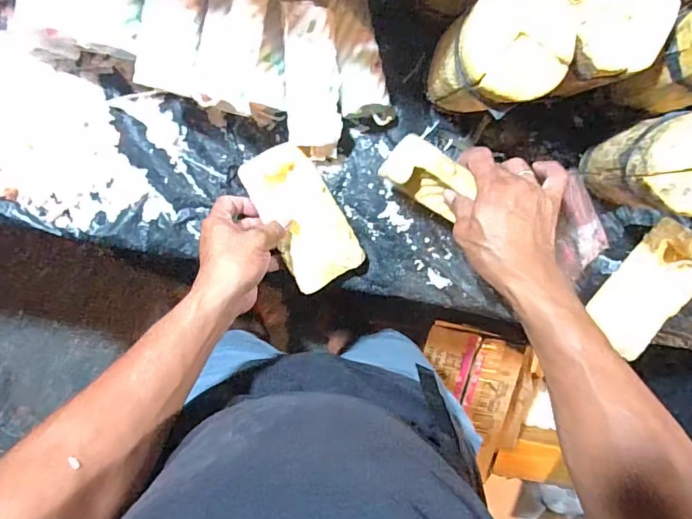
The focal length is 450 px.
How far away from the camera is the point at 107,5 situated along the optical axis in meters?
0.430

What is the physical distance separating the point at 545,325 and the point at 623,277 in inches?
9.07

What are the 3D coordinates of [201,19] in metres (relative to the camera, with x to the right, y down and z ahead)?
(-0.138, -0.230, 0.440)

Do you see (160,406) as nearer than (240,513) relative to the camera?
No

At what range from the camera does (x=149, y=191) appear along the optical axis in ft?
1.739

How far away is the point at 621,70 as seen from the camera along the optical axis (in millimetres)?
385

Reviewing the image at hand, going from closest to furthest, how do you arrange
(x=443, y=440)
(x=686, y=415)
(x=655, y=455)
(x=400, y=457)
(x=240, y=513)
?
(x=240, y=513) → (x=400, y=457) → (x=655, y=455) → (x=443, y=440) → (x=686, y=415)

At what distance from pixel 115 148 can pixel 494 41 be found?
16.46 inches

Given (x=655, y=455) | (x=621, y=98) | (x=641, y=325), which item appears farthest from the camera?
(x=641, y=325)

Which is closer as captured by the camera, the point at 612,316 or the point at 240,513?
the point at 240,513

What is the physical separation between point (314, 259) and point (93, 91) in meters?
0.308

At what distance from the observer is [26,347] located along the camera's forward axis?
129.9 centimetres

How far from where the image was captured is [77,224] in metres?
0.529

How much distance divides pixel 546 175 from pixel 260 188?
29.8cm

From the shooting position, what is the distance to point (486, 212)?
0.397 meters

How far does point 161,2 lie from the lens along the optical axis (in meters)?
0.424

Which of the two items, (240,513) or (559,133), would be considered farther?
(559,133)

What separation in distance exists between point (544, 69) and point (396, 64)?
18.5cm

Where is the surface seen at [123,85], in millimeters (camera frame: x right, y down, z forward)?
(-248, -193, 512)

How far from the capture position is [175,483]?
0.875 ft

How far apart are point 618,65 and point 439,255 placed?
10.12 inches

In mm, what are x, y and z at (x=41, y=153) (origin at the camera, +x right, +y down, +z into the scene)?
(-343, -120, 520)

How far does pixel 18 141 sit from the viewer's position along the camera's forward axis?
513mm
